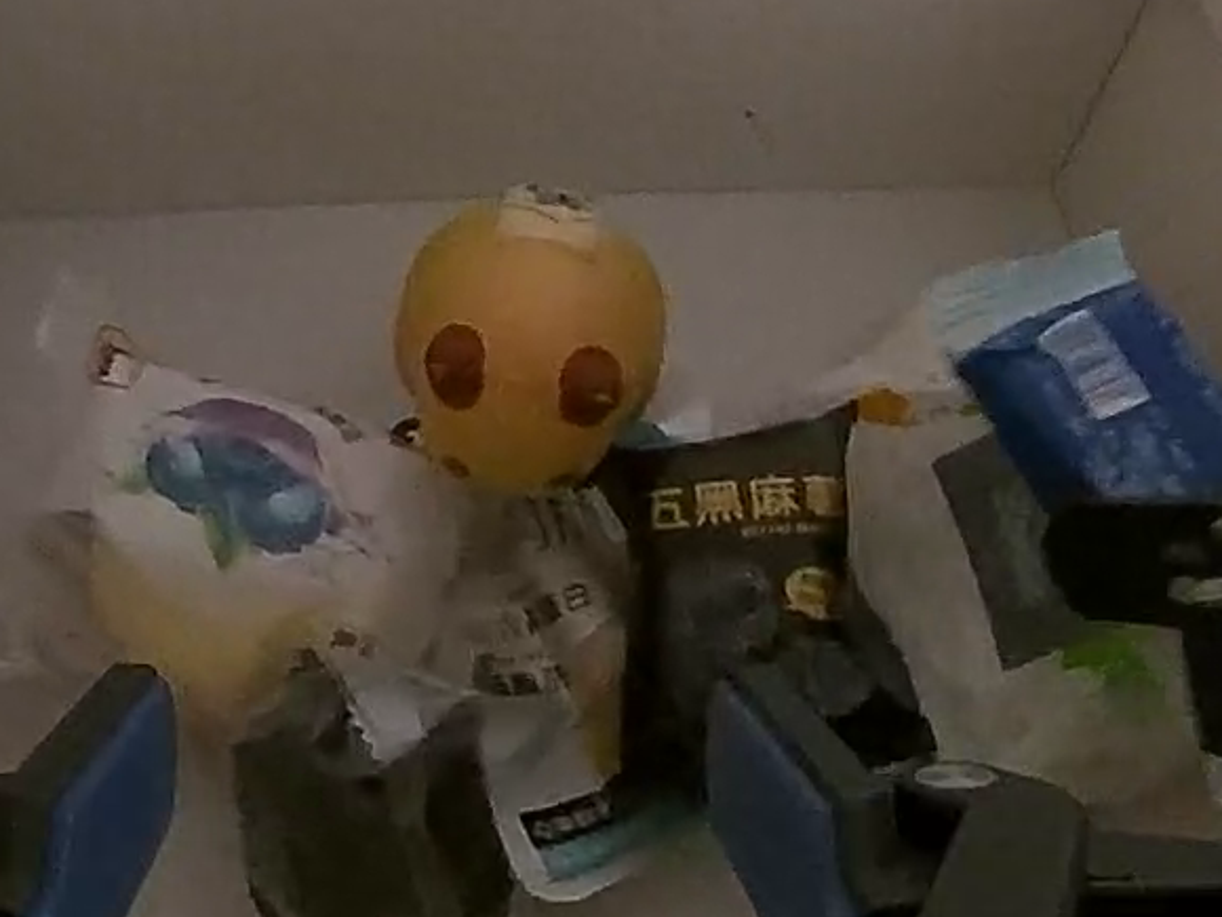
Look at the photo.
1. Would a hand coming straight in from the right edge of the frame pass the yellow round toy's horizontal position before reaching the black sesame packet at (744, 587)'s?
No
2. If the blueberry bread packet at (228, 523) were pushed directly away from the blue snack packet at (1092, 393), would it move to the right or left in the image?
Left
3. If I want a cropped picture showing the yellow round toy without the blue snack packet at (1092, 393), should I cut from the right or left side?
Right
4. Which direction, right or left, would you tug the crumpled dark packet at (376, 840) to get it nearer the middle of the image?
Right
5. Which of the two gets the smaller horizontal pixel coordinate, the black sesame packet at (744, 587) or the blueberry bread packet at (228, 523)?
The blueberry bread packet
